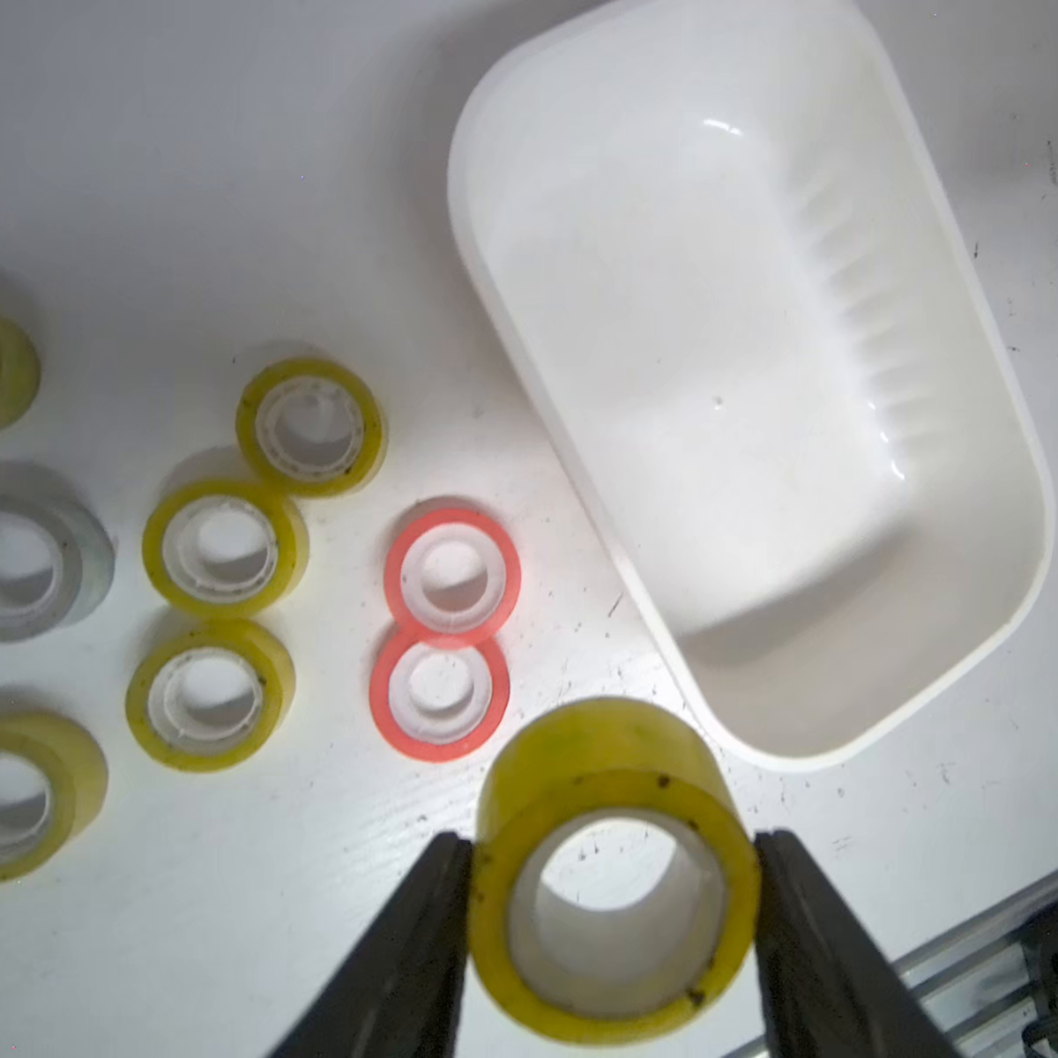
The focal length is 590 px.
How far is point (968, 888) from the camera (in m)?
0.30
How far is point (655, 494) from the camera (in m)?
0.26
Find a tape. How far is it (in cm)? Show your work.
Pixel: (587, 975)
Edge pixels: (473, 860), (759, 884)
Size in the image = √((759 - 473)² + (884 - 860)²) = 287 px
Actual size ≈ 4.1 cm
Distance = focal length · actual size / size in the image = 590 · 4.1 / 287 = 8.4 cm
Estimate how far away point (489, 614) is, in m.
0.23
